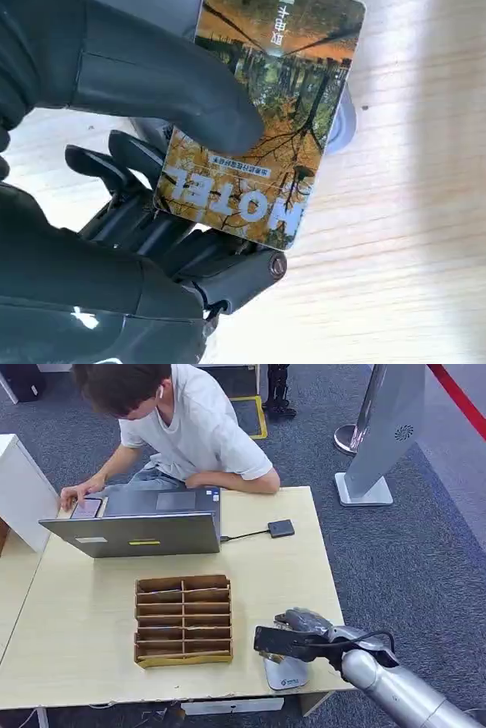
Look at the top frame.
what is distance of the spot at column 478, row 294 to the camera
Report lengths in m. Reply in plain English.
The camera is separated from the spot at column 478, row 294 by 0.208 m.
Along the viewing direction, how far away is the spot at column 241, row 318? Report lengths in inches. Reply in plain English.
The spot at column 241, row 318 is at a depth of 9.4 in.
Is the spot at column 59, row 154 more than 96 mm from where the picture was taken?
Yes
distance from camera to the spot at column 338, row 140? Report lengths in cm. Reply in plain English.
The camera is separated from the spot at column 338, row 140 by 15.6 cm.
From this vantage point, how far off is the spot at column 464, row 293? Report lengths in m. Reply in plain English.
The spot at column 464, row 293 sits 0.208 m from the camera.
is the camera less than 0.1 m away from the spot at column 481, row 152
No
